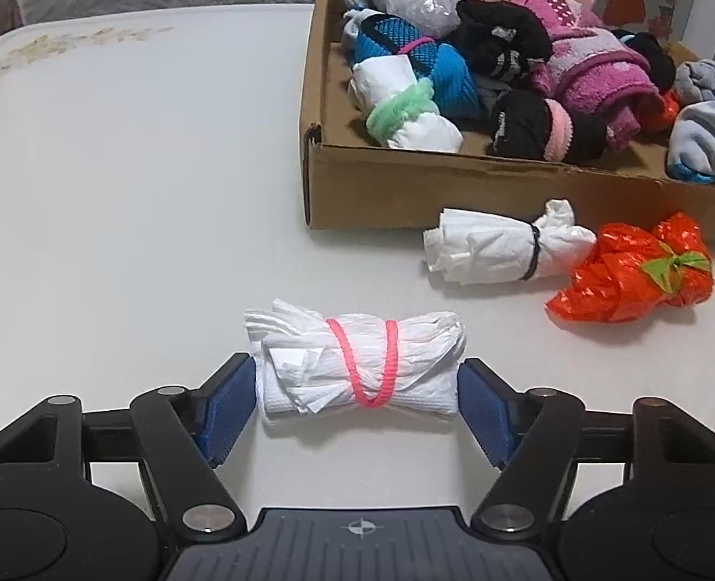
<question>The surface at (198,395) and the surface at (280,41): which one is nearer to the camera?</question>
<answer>The surface at (198,395)</answer>
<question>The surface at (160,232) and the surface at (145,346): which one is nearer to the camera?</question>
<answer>The surface at (145,346)</answer>
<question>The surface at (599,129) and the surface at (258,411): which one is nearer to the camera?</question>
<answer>The surface at (258,411)</answer>
